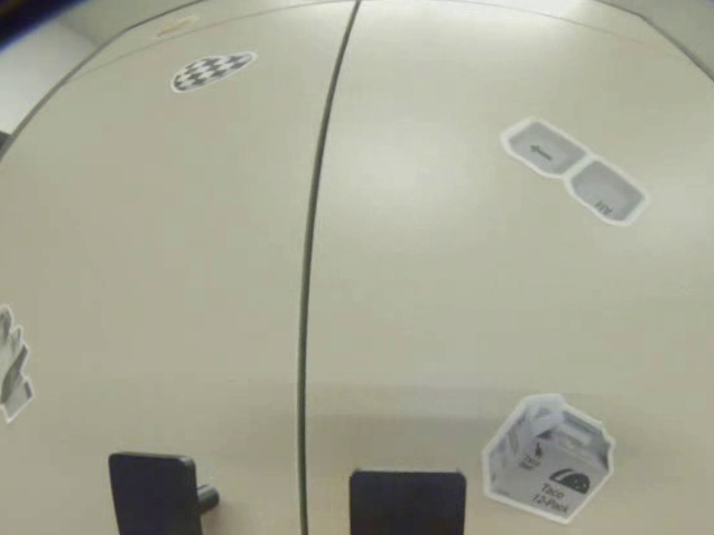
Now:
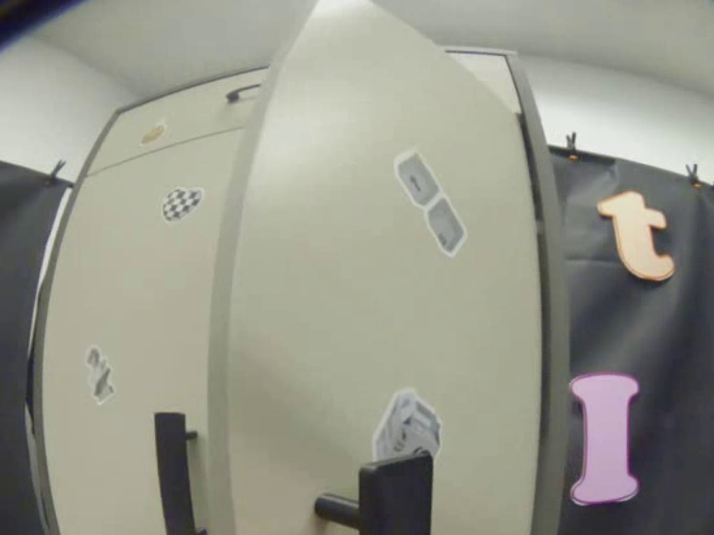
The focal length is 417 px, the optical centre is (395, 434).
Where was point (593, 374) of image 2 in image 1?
hidden
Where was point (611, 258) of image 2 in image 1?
hidden
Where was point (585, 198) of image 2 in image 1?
hidden
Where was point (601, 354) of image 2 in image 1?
hidden
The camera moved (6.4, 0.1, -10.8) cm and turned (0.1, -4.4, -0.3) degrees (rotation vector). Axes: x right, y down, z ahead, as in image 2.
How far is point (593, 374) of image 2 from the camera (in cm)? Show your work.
Same point in image 1: hidden, so can't triangulate
Estimated depth ≈ 32.8 cm
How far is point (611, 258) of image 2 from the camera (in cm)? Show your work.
Same point in image 1: hidden, so can't triangulate
Estimated depth ≈ 31.7 cm
